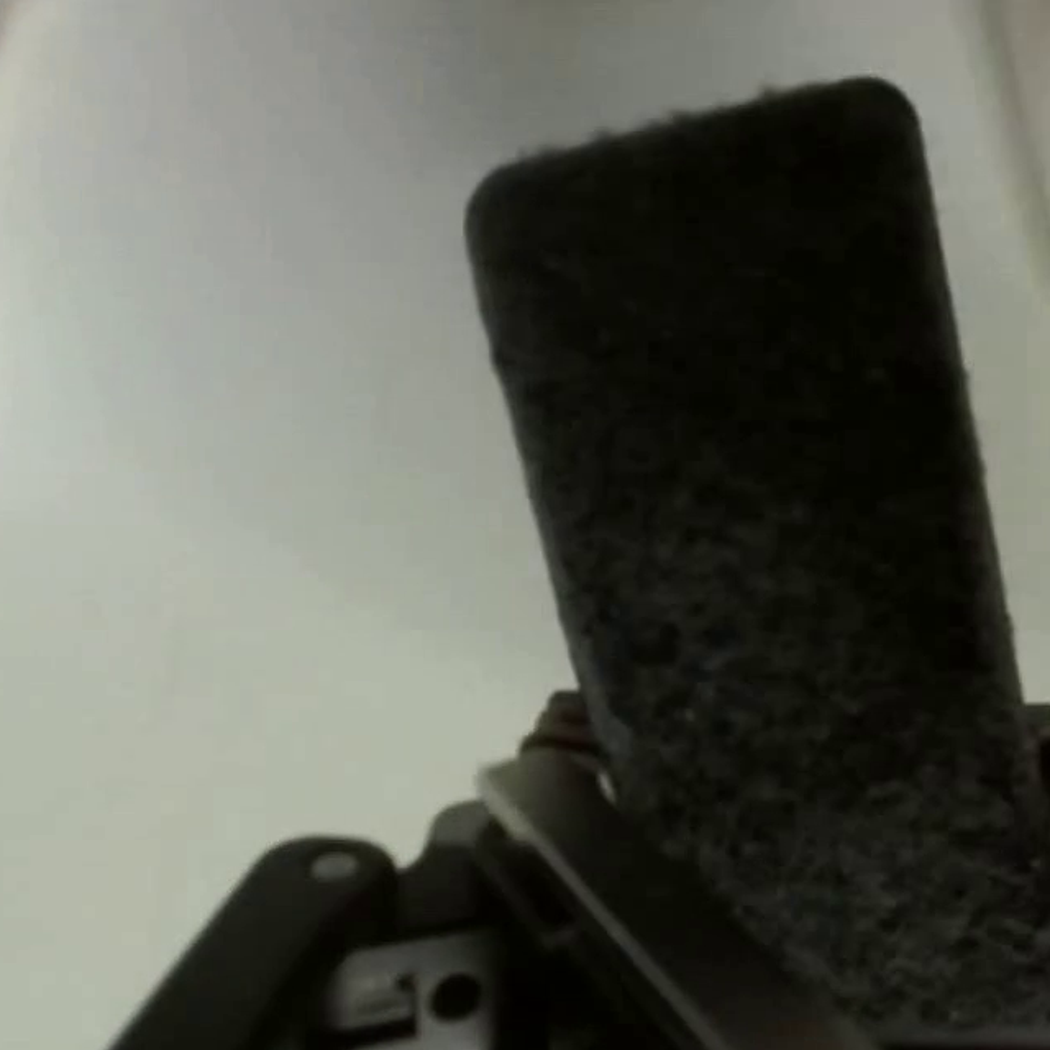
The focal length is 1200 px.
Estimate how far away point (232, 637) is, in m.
0.26
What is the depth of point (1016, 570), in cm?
23.1
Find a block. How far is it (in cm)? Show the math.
Position in the image: (753, 493)
Edges: (564, 630), (996, 548)
Apparent size = √((996 - 564)² + (630 - 548)²) = 440 px
Physical size ≈ 5.0 cm
Depth = focal length · physical size / apparent size = 1200 · 5.0 / 440 = 13.6 cm
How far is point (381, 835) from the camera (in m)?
0.27
